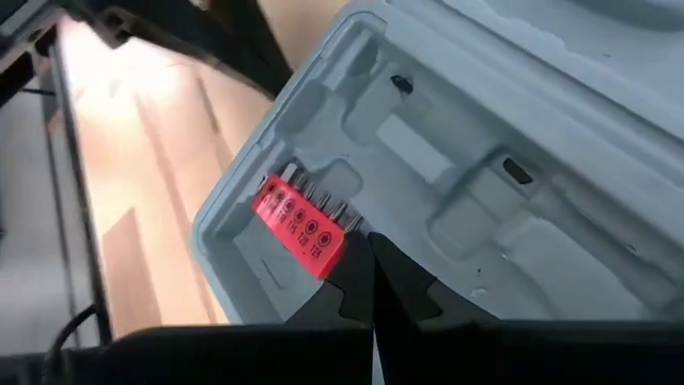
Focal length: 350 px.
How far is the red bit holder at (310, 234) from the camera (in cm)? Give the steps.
Physical span ≈ 1.8 cm
Edges: (283, 244), (315, 206)
Span in the image = √((315 − 283)² + (244 − 206)²) = 50 px
Distance = focal length × physical span ÷ span in the image = 350 × 1.8 ÷ 50 = 12.6 cm
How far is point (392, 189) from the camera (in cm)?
11.8
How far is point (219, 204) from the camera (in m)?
0.143
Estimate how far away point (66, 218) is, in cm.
27.0
